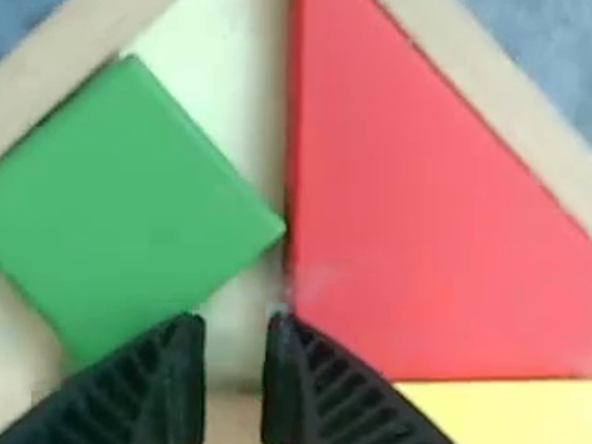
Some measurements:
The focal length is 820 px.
How wide is the green square, so I know how far to open the claw? Measure in inches.
1.4 in.
Any idea how far the green square @ (118, 206) is from the red triangle @ (438, 206)? Measure in inches.
1.9 in.
Camera distance of the green square? Measure in inches.
4.7 in.
